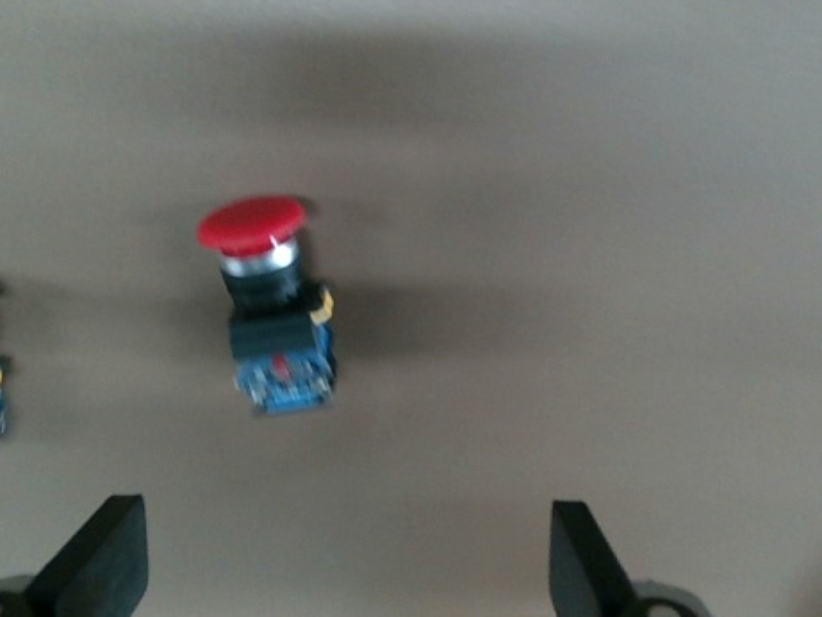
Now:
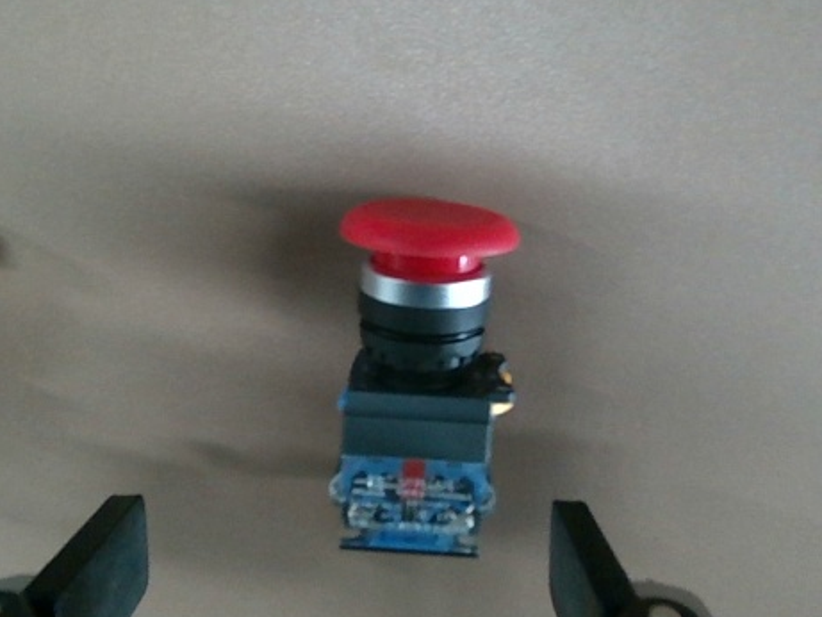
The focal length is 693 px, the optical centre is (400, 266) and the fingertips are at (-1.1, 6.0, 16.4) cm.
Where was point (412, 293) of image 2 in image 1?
[248, 267]
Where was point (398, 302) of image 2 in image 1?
[242, 275]
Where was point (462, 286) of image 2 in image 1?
[276, 255]
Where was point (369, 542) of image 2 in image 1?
[269, 412]
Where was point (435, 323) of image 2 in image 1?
[266, 281]
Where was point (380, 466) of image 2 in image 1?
[260, 366]
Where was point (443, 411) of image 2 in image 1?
[286, 326]
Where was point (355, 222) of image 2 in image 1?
[204, 231]
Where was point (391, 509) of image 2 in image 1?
[274, 389]
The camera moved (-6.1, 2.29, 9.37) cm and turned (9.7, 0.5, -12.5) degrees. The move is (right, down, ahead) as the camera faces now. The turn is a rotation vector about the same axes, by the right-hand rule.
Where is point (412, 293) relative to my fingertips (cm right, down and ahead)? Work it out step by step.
Match in image 1: (248, 267)
Lens distortion: small
Corrected for the turn = (248, 267) rotated by (-9.7, -0.5, 12.5) degrees = (231, 350)
Parallax in x = 231 − 412 = -181 px
Pixels from centre = 231 − 400 = -169 px
Depth = (focal length × move right − pixels from centre × move ahead) / parallax = (693 × (-6.1) − (-169) × 9.37) / (-181) = (-4227.3 − (-1583.53)) / (-181) = -2643.77 / (-181) = 14.6 cm
Right of the camera = (x − centre x) × depth / focal length = (412 − 400) × 14.6 / 693 = 0.3 cm
Down from the camera = (y − centre y) × depth / focal length = (293 − 266) × 14.6 / 693 = 0.6 cm
Offset = (right, down, depth) − fingertips = (0.3, 0.6, 14.6) − (-1.1, 6.0, 16.4) = (1.4, -5.4, -1.8) cm
Would the fingertips close on that exact spot? no
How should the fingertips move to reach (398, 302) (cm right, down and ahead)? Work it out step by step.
Match in image 1: (242, 275)
Lens distortion: small
Corrected for the turn = (242, 275) rotated by (-9.7, -0.5, 12.5) degrees = (223, 357)
Parallax in x = 223 − 398 = -175 px
Pixels from centre = 223 − 400 = -177 px
Depth = (focal length × move right − pixels from centre × move ahead) / parallax = (693 × (-6.1) − (-177) × 9.37) / (-175) = (-4227.3 − (-1658.49)) / (-175) = -2568.81 / (-175) = 14.7 cm
Right of the camera = (x − centre x) × depth / focal length = (398 − 400) × 14.7 / 693 = 0.0 cm
Down from the camera = (y − centre y) × depth / focal length = (302 − 266) × 14.7 / 693 = 0.8 cm
Offset = (right, down, depth) − fingertips = (0.0, 0.8, 14.7) − (-1.1, 6.0, 16.4) = (1.1, -5.2, -1.7) cm
Would the fingertips close on that exact spot? no
